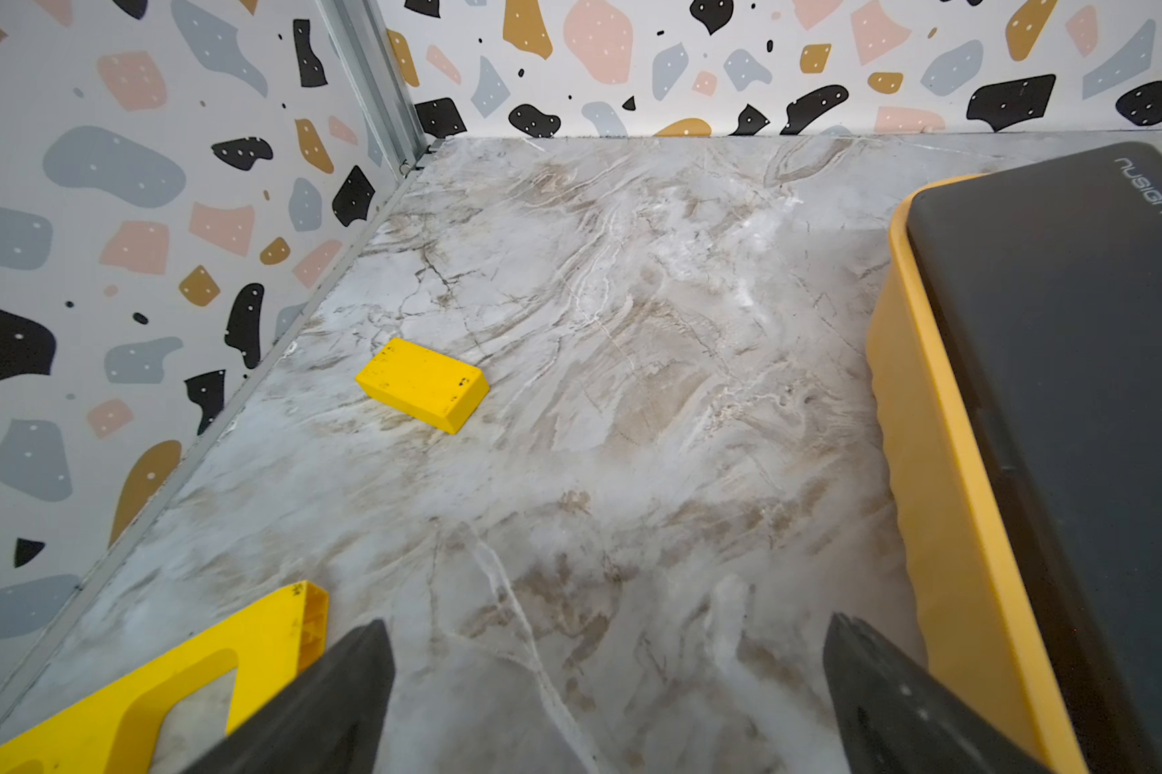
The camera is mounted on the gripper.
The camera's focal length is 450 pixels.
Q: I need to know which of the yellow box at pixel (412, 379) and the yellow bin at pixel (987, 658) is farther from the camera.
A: The yellow box.
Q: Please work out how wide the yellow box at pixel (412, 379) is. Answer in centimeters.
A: 3 centimeters.
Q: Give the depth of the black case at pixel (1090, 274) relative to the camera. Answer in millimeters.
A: 131 millimeters.
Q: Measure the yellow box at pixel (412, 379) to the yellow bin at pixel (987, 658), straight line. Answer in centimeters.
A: 23 centimeters.
